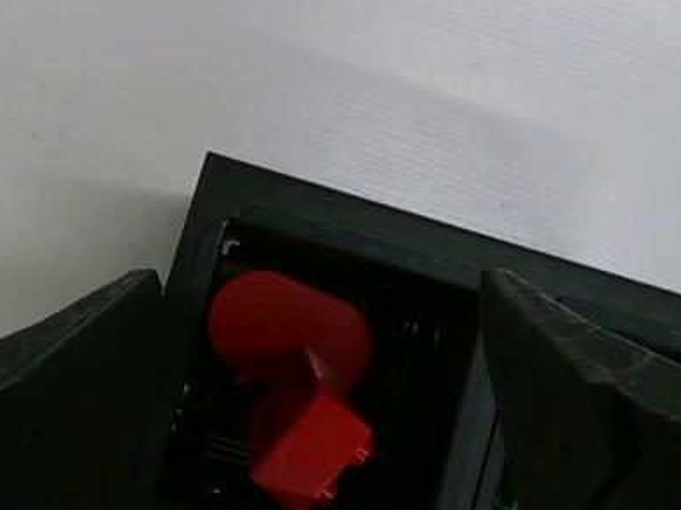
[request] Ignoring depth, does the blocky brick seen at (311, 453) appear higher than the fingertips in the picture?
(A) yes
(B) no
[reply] (B)
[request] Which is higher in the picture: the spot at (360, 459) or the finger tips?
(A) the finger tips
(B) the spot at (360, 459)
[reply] (A)
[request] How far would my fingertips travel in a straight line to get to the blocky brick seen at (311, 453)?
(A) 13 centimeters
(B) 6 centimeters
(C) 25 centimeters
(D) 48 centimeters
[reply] (B)
